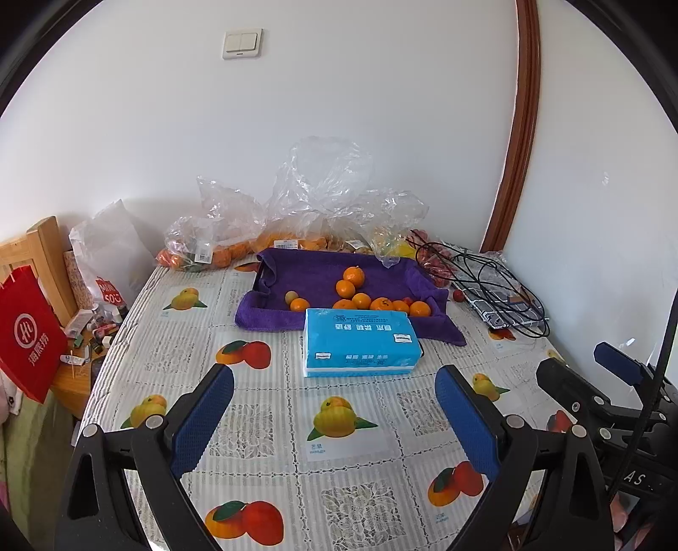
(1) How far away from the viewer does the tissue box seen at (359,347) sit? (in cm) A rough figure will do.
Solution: about 32 centimeters
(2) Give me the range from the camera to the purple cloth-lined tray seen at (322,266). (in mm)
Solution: about 564 millimeters
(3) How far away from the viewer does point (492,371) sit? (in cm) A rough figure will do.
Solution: about 38 centimeters
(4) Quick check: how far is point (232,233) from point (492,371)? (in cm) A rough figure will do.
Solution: about 53 centimeters
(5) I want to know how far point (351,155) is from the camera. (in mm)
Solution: about 478 millimeters
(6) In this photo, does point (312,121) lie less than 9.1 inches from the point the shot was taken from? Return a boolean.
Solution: false
